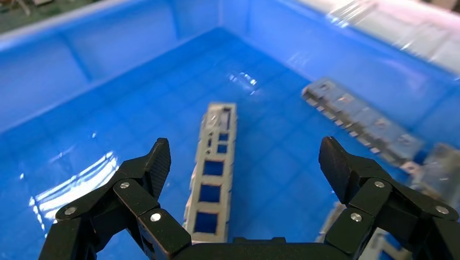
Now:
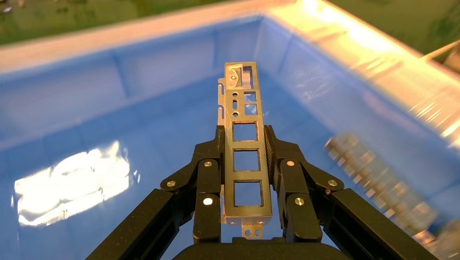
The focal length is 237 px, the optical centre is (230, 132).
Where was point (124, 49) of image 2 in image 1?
[69, 26]
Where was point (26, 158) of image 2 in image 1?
out of view
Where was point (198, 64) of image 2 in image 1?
[158, 34]
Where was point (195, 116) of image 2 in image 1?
[163, 88]
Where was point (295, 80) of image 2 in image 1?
[263, 35]
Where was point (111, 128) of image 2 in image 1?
[76, 113]
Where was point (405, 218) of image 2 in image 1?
[389, 153]
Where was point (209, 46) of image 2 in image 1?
[165, 13]
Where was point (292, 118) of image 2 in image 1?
[264, 74]
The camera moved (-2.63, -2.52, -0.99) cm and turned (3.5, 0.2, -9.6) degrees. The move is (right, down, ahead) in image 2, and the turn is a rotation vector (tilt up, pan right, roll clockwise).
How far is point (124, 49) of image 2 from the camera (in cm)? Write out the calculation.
Same point in image 1: (69, 26)
Lens distortion: small
With the camera's turn undone = (69, 26) rotated by (-3.5, -0.2, 9.6) degrees = (91, 18)
Shift in x = 91 - 124 = -33 px
Pixels from centre = 91 - 230 = -139 px
Depth = (focal length × move right - pixels from centre × move ahead) / shift = (237 × (-2.63) - (-139) × (-0.99)) / (-33) = (-623.31 - 137.61) / (-33) = -760.92 / (-33) = 23.1 cm
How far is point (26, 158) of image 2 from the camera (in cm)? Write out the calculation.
Same point in image 1: out of view, so can't triangulate
Estimated depth ≈ 21.6 cm
